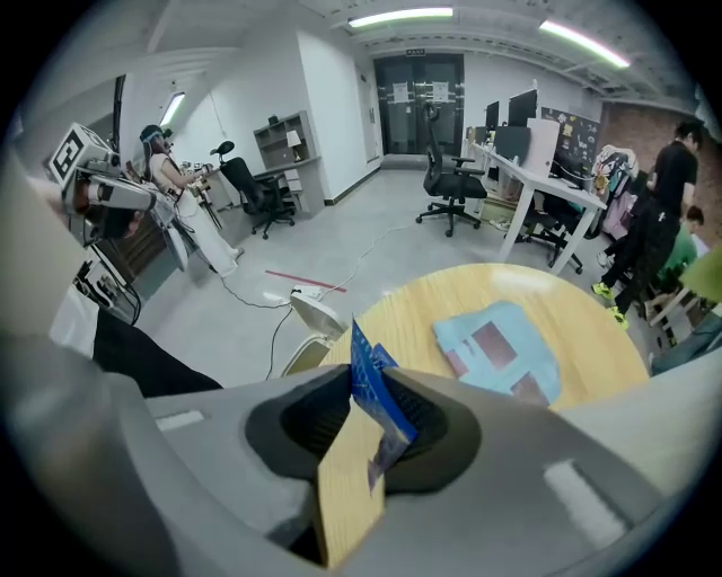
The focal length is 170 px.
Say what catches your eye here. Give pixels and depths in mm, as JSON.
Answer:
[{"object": "blue wrapper", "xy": [373, 384], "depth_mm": 92}]

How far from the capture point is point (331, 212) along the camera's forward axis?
2096mm

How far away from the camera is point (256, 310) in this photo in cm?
116.6

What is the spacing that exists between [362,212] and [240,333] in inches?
69.81

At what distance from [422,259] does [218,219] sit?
2.62 meters

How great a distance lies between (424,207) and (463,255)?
92.3cm

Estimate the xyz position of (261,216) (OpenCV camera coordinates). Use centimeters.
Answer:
(-153.1, -98.3, 215.4)

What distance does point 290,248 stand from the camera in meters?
1.65

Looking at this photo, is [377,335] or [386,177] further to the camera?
[386,177]

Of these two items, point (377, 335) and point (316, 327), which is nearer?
point (377, 335)

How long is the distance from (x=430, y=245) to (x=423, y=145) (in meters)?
3.10

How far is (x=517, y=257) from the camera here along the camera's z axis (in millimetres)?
1205

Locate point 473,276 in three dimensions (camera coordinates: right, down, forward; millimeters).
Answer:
(179, -13, 258)

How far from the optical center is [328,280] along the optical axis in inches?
50.53

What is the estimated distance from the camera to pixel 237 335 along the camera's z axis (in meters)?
1.03

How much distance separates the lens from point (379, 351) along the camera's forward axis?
113 millimetres

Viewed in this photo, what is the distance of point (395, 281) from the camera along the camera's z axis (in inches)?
47.26

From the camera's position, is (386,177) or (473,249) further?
(386,177)
